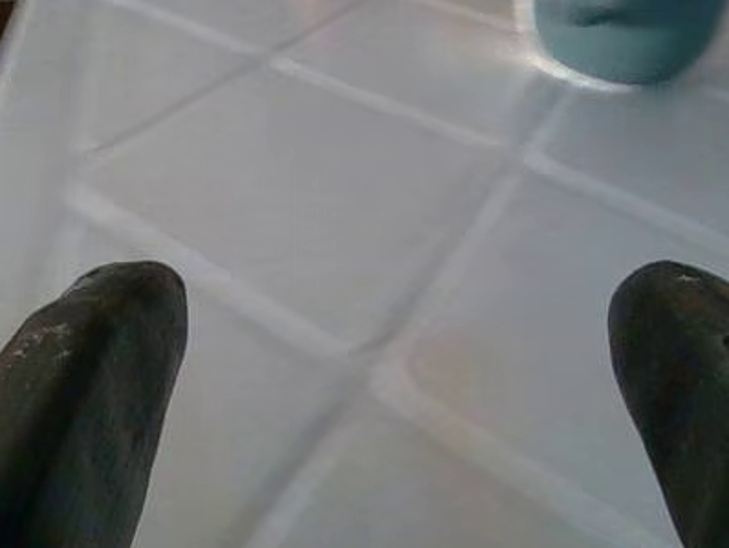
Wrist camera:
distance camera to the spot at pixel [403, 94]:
0.252 m
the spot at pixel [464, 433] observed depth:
0.142 m
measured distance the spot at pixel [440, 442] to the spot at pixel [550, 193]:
0.097 m
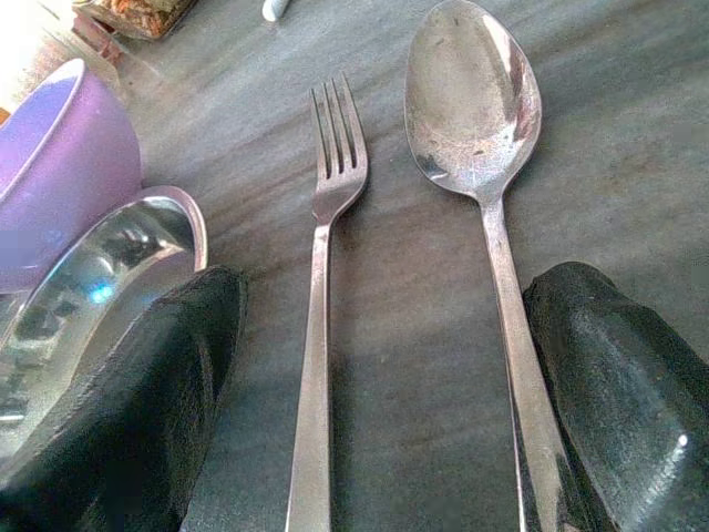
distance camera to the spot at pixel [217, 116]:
0.249 m
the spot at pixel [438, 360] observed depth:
0.101 m
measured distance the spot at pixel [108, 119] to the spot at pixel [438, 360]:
0.213 m
